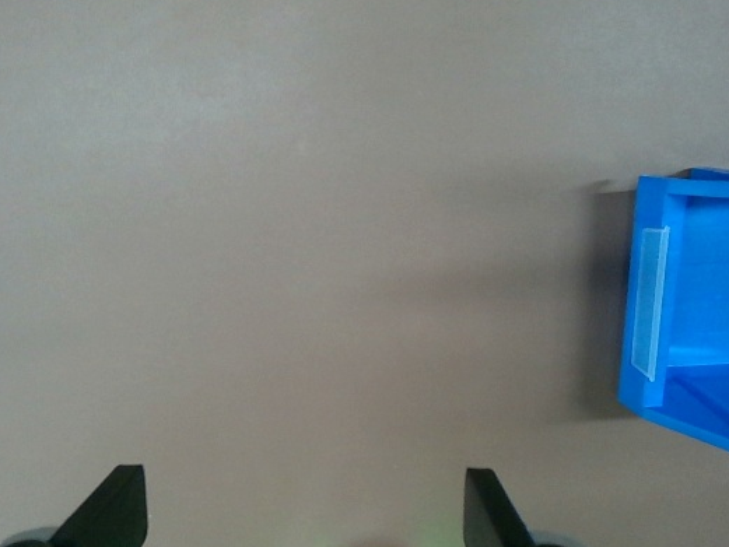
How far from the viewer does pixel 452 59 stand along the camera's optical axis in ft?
1.791

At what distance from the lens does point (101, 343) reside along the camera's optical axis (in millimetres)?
619

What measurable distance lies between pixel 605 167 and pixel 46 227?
1.976 feet

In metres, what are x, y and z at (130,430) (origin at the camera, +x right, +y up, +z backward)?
(-0.288, -0.193, -0.646)

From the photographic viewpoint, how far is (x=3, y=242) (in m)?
0.592

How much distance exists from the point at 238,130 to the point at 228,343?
23.7 centimetres

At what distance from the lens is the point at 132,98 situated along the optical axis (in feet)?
1.822

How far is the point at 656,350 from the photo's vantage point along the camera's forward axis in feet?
1.777

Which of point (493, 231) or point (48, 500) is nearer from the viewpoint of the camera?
point (493, 231)

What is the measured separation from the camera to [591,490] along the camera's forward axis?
25.92 inches

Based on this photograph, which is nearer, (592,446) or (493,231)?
(493,231)

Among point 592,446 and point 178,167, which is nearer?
point 178,167

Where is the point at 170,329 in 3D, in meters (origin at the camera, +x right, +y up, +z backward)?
(-0.225, -0.065, -0.615)

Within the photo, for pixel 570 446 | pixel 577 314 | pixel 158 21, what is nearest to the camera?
pixel 158 21

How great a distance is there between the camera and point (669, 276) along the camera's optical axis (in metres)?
0.521

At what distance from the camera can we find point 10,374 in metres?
0.630

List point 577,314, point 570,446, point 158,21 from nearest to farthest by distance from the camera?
point 158,21
point 577,314
point 570,446

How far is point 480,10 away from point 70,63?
41.4 cm

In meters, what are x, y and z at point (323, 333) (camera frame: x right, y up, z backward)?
(-0.047, -0.069, -0.614)

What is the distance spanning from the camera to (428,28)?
540mm

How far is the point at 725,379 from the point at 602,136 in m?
0.302

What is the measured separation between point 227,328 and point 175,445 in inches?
6.78

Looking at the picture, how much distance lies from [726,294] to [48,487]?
0.844m
